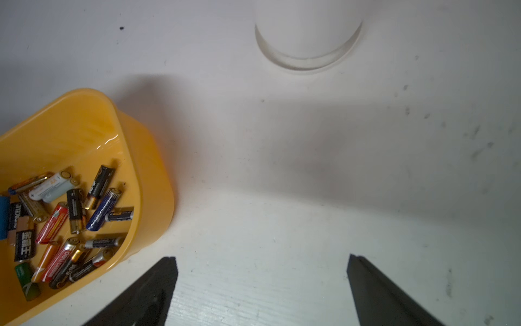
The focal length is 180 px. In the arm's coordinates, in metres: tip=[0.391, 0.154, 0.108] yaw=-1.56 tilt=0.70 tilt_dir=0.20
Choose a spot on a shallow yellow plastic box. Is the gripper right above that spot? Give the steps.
Shallow yellow plastic box: pixel (78, 135)
Going straight down, the gripper lands at: (274, 237)
Gap right in the image ≈ -0.233 m
Gap up in the image ≈ 0.104 m
Image right, in the arm's axes = (cos(yaw), sin(yaw)) = (cos(-1.56), sin(-1.56)) = (0.011, -1.000)
Image up, in the arm's axes = (-sin(yaw), cos(yaw)) = (1.000, 0.011)
Move = gap right * image right + gap up * image up = -0.233 * (0.011, -1.000) + 0.104 * (1.000, 0.011) = (0.101, 0.234) m
Target = tip + move = (0.391, 0.154) + (0.101, 0.234) = (0.492, 0.388) m
Length of the move = sqrt(0.101^2 + 0.234^2) = 0.255 m
Lined up (within 0.02 m)? 0.255 >= 0.02, so no
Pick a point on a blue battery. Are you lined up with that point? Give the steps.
Blue battery: pixel (96, 221)
Going straight down, the gripper lands at: (274, 237)
Gap right in the image ≈ -0.205 m
Gap up in the image ≈ 0.011 m
Image right, in the arm's axes = (cos(yaw), sin(yaw)) = (cos(-1.56), sin(-1.56)) = (0.011, -1.000)
Image up, in the arm's axes = (-sin(yaw), cos(yaw)) = (1.000, 0.011)
Move = gap right * image right + gap up * image up = -0.205 * (0.011, -1.000) + 0.011 * (1.000, 0.011) = (0.009, 0.205) m
Target = tip + move = (0.391, 0.154) + (0.009, 0.205) = (0.400, 0.359) m
Length of the move = sqrt(0.009^2 + 0.205^2) = 0.205 m
Lined up (within 0.02 m)? 0.205 >= 0.02, so no
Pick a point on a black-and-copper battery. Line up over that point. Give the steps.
Black-and-copper battery: pixel (104, 177)
Going straight down, the gripper lands at: (274, 237)
Gap right in the image ≈ -0.205 m
Gap up in the image ≈ 0.058 m
Image right, in the arm's axes = (cos(yaw), sin(yaw)) = (cos(-1.56), sin(-1.56)) = (0.011, -1.000)
Image up, in the arm's axes = (-sin(yaw), cos(yaw)) = (1.000, 0.011)
Move = gap right * image right + gap up * image up = -0.205 * (0.011, -1.000) + 0.058 * (1.000, 0.011) = (0.056, 0.206) m
Target = tip + move = (0.391, 0.154) + (0.056, 0.206) = (0.447, 0.360) m
Length of the move = sqrt(0.056^2 + 0.206^2) = 0.213 m
Lined up to begin with (within 0.02 m)? 0.213 >= 0.02, so no
